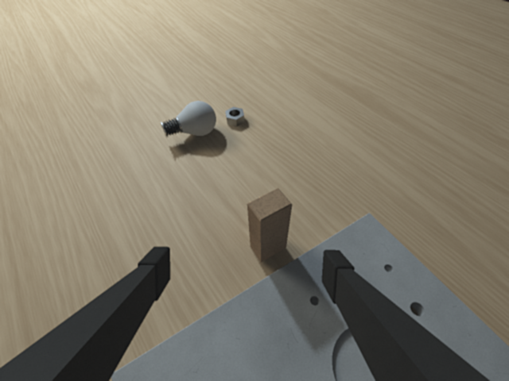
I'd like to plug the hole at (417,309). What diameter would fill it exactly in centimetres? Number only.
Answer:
0.9
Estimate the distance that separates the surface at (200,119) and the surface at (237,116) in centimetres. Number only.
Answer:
4.6
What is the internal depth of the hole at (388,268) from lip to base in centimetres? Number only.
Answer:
0.3
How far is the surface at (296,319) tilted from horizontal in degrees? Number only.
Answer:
0
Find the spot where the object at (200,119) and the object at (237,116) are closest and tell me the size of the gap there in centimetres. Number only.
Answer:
1.2
